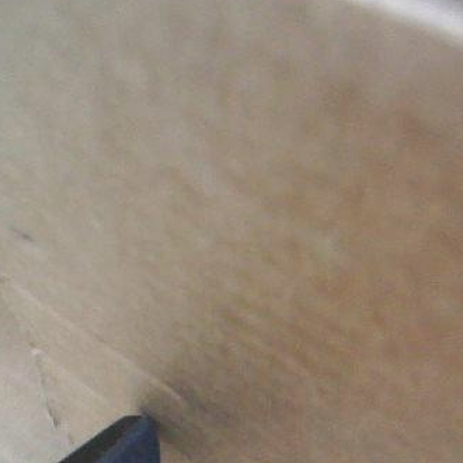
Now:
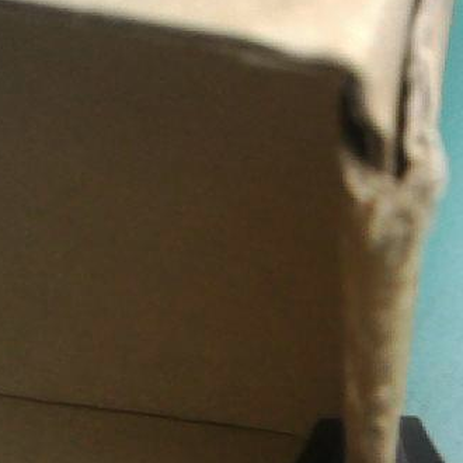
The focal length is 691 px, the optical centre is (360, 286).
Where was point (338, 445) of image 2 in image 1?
on the gripper
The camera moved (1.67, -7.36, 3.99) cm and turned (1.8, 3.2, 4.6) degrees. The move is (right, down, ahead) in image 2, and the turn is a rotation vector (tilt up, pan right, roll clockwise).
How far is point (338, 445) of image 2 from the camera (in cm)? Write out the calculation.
In image 1: it moves with the camera, so can't triangulate
Estimated depth ≈ 10.5 cm
